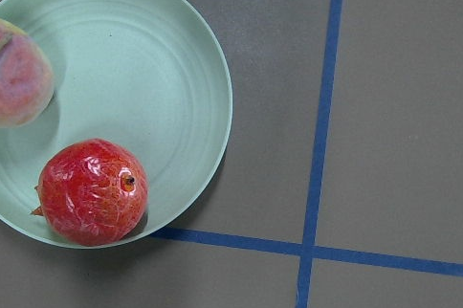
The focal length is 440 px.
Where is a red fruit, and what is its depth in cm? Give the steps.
Location: (92, 186)
Opposite edges: (48, 161), (138, 221)
Size in the image = √((138 - 48)² + (221 - 161)²) = 108 px
Actual size ≈ 7.7 cm
Distance = focal length × actual size / size in the image = 440 × 7.7 / 108 = 31.4 cm
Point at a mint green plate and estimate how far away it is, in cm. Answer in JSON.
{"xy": [143, 83], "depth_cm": 38.1}
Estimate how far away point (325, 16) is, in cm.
38.3
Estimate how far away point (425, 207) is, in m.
0.37
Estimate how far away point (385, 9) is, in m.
0.38
